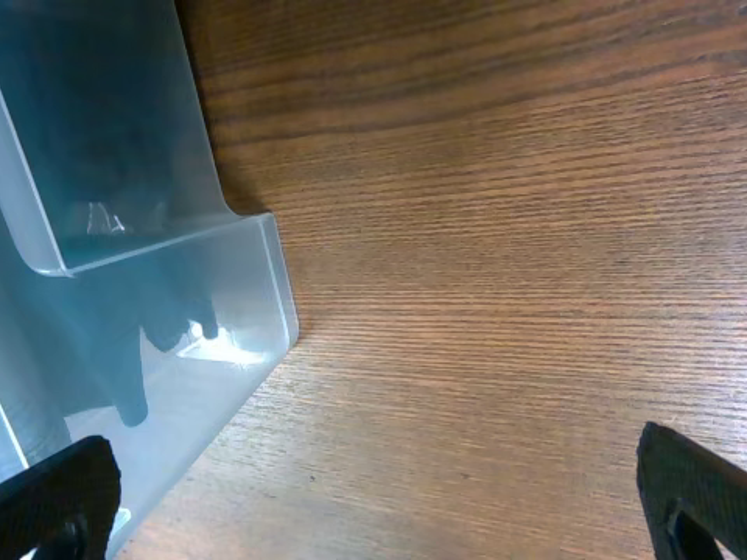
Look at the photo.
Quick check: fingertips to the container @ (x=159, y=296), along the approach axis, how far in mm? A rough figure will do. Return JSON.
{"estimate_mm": 93}
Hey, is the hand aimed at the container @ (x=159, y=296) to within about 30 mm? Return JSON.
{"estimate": false}
